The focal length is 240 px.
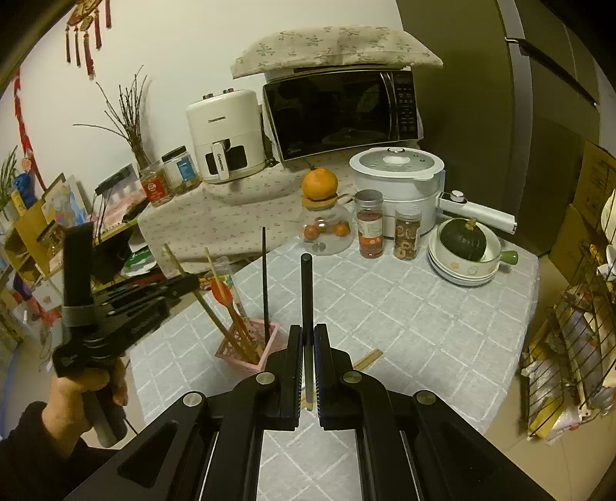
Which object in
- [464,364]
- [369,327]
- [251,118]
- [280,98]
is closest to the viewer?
[464,364]

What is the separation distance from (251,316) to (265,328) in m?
0.152

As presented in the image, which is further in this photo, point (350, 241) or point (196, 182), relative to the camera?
point (196, 182)

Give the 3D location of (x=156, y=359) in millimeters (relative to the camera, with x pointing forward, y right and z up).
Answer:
(423, -342, -197)

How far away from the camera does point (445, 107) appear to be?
0.591m

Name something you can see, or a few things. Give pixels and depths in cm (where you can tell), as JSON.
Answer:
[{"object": "orange", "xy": [320, 185], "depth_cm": 48.2}, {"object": "red spatula", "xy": [223, 290], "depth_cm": 32.6}, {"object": "pink basket holder", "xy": [246, 347], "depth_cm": 33.8}, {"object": "grey checked tablecloth", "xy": [404, 315], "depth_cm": 40.6}, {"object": "black chopstick", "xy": [265, 281]}, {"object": "squash", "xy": [464, 239], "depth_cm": 37.9}]

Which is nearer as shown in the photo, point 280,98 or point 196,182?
point 280,98

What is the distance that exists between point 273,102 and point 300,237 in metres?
0.381

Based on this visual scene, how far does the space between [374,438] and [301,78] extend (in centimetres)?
70.0

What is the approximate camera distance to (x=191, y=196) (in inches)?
27.16

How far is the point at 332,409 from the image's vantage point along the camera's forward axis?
66mm

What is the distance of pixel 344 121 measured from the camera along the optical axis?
0.571 m

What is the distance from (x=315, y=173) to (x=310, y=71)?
0.320m

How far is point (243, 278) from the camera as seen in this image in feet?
1.860

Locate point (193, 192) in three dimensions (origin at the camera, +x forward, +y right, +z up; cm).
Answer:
(68.9, -38.3, 26.3)

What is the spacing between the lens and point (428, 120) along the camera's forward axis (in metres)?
0.719

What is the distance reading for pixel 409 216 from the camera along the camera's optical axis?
0.437 meters

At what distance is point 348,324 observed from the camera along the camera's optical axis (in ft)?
1.377
